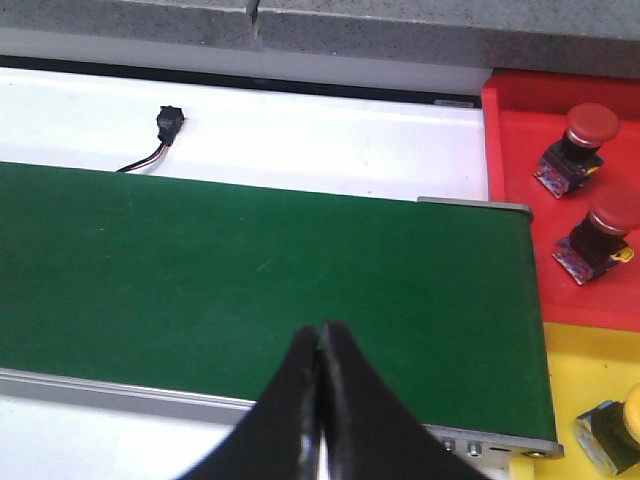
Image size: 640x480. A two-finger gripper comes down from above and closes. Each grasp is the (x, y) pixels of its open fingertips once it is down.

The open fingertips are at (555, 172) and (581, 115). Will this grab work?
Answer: Yes

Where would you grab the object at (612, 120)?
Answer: [[542, 131], [615, 164]]

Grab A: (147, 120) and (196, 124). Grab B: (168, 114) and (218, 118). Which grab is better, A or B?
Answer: A

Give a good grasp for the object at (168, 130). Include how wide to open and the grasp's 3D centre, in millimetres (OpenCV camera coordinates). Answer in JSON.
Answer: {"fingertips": [[149, 124], [190, 129]], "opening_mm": 42, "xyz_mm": [-142, -98, 478]}

